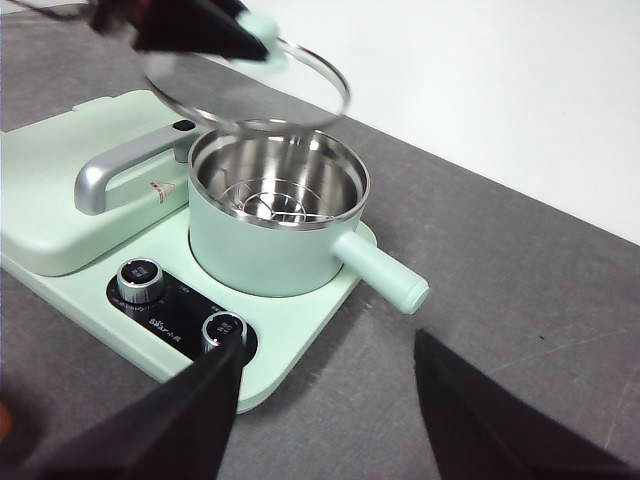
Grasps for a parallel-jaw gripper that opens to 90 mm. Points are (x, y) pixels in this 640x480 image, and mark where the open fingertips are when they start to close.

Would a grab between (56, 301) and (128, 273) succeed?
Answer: No

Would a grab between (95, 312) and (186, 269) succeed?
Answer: No

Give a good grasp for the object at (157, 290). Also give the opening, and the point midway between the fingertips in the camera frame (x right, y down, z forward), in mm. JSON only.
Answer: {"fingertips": [[106, 299], [171, 272]], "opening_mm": 54, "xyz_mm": [-151, 37, 364]}

